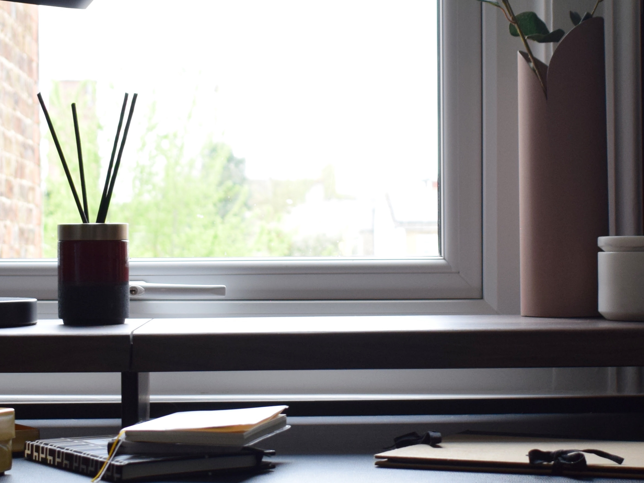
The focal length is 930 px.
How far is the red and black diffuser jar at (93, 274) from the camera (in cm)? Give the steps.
Endpoints: (93, 223), (93, 325)
Real size ≈ 13.5 cm
Apparent size = 325 − 223 = 102 px
Depth = focal length × real size ÷ apparent size = 930 × 13.5 ÷ 102 = 123.1 cm
